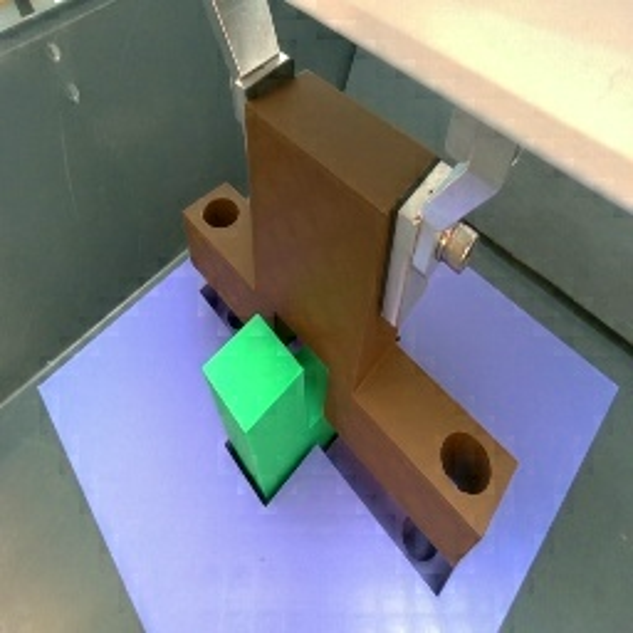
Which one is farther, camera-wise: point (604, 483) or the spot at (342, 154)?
point (604, 483)

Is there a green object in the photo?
Yes

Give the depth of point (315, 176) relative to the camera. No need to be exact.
about 12 cm

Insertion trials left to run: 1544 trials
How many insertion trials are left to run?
1544 trials

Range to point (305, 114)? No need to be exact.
about 12 cm

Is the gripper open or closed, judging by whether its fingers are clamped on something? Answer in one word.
Closed

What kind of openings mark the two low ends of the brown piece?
Round holes

